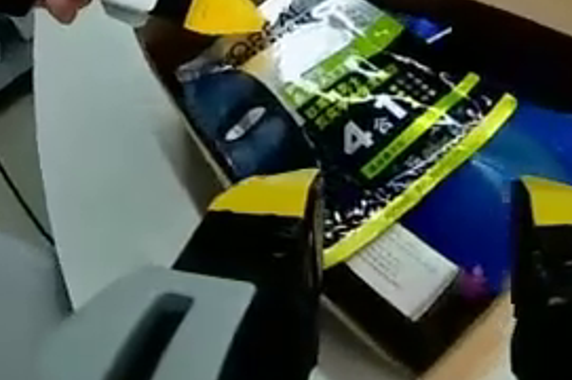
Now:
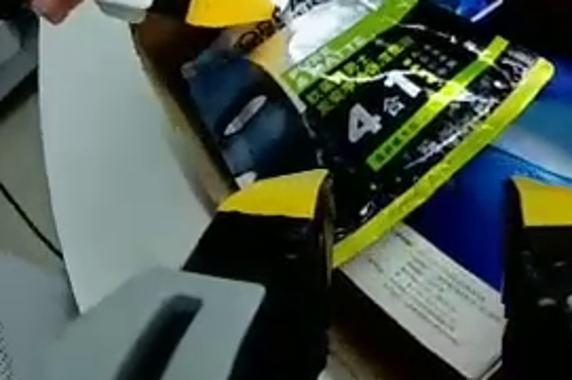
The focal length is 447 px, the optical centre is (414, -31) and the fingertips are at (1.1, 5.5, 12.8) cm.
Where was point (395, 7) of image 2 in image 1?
[379, 34]
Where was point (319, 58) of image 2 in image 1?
[314, 76]
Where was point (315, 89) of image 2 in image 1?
[312, 105]
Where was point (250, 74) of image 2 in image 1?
[246, 85]
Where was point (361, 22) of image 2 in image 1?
[349, 46]
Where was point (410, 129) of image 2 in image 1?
[398, 146]
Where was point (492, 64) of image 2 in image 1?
[465, 95]
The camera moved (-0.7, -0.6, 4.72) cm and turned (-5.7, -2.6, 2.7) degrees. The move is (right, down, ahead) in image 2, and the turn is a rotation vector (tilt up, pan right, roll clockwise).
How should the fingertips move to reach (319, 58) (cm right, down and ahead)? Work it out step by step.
In image 1: (314, 76)
Lens distortion: too large to triangulate
Estimated depth ≈ 19.0 cm
Right of the camera ≈ -4.2 cm
Down from the camera ≈ 3.9 cm
From the fingertips = (right, down, depth) − fingertips = (-4.2, 3.9, 19.0) − (1.1, 5.5, 12.8) = (-5.3, -1.6, 6.2) cm
Between the fingers? no
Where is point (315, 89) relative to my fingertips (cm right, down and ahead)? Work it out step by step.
In image 1: (312, 105)
Lens distortion: too large to triangulate
Estimated depth ≈ 17.6 cm
Right of the camera ≈ -4.1 cm
Down from the camera ≈ 5.0 cm
From the fingertips = (right, down, depth) − fingertips = (-4.1, 5.0, 17.6) − (1.1, 5.5, 12.8) = (-5.2, -0.5, 4.8) cm
Between the fingers? no
